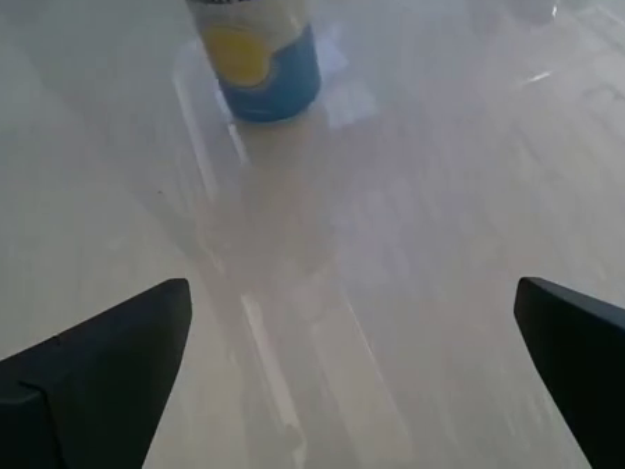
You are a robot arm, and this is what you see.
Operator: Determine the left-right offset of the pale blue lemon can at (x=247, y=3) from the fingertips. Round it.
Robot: 5 cm left, roughly.
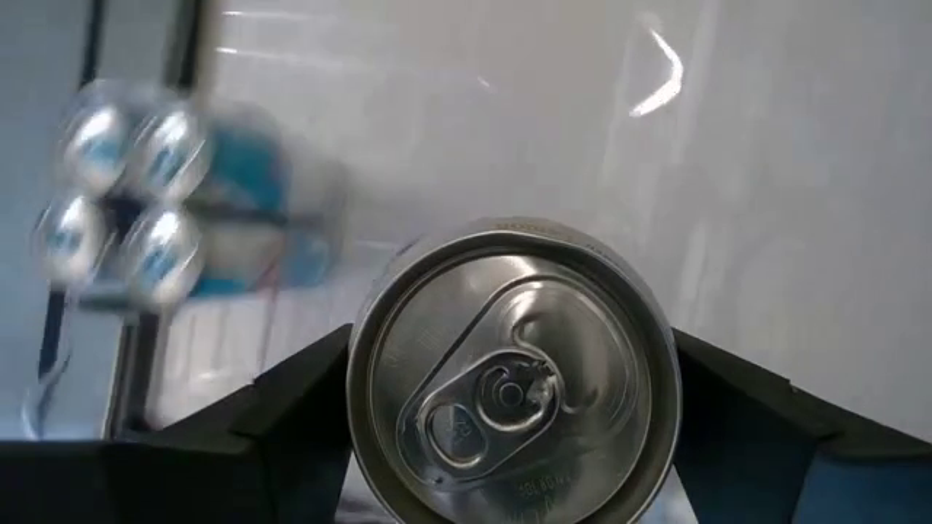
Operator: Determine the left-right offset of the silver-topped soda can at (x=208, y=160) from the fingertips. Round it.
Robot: 15 cm left, roughly.
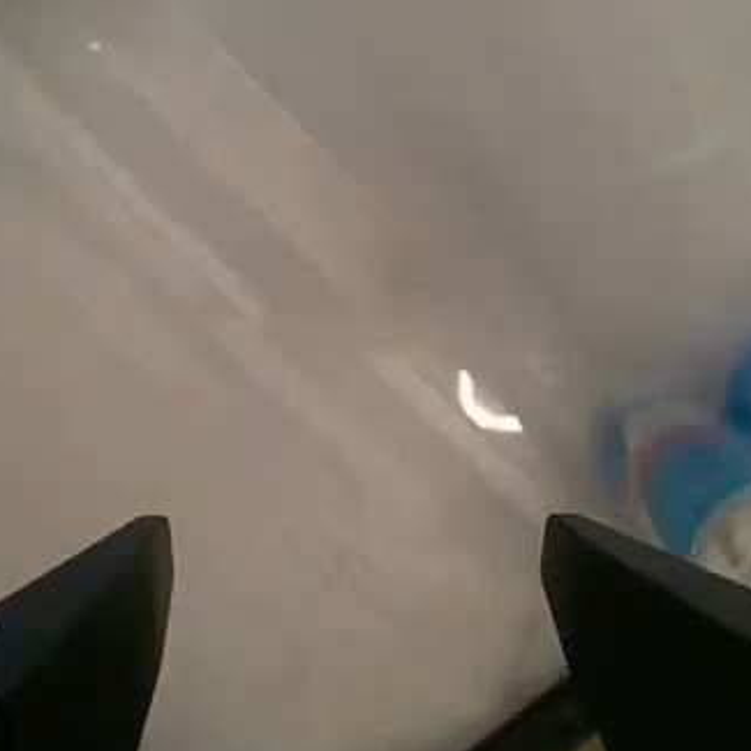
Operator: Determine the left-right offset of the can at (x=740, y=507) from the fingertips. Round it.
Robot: 11 cm right, roughly.
